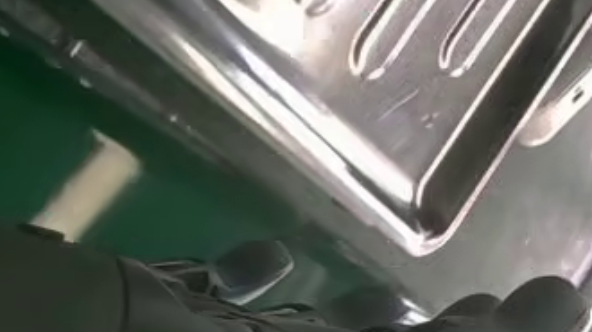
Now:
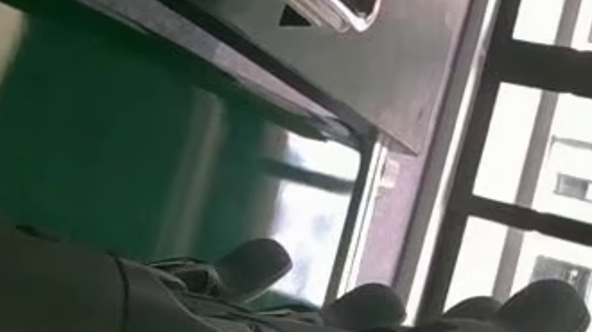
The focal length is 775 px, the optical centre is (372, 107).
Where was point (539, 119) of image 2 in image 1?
out of view
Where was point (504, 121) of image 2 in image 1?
out of view
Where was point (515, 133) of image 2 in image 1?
out of view
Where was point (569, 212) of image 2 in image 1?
out of view
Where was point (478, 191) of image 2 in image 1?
out of view
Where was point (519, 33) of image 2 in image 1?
out of view
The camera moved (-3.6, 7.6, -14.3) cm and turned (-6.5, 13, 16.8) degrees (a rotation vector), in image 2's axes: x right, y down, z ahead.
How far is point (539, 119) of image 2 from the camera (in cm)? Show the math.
Match in image 1: out of view, so can't triangulate
Depth by eye ≈ 336.8 cm
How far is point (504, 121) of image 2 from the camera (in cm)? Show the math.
Match in image 1: out of view, so can't triangulate
Depth by eye ≈ 342.0 cm
